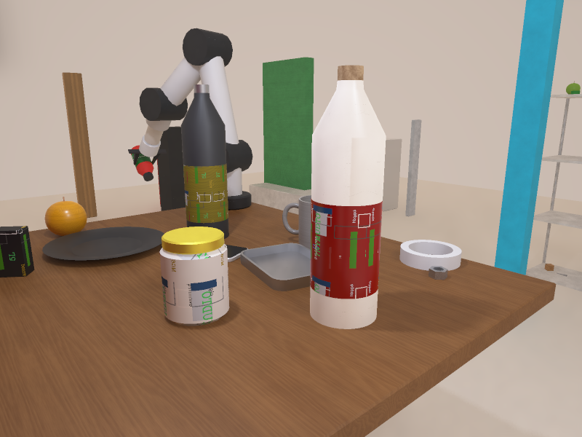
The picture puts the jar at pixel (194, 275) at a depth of 52.1 cm.
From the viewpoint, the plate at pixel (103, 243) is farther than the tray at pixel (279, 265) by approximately 11.9 cm.
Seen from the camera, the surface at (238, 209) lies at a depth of 118.1 cm.
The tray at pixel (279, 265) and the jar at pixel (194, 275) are 24.5 cm apart.
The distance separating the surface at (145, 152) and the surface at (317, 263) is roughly 96.1 cm.
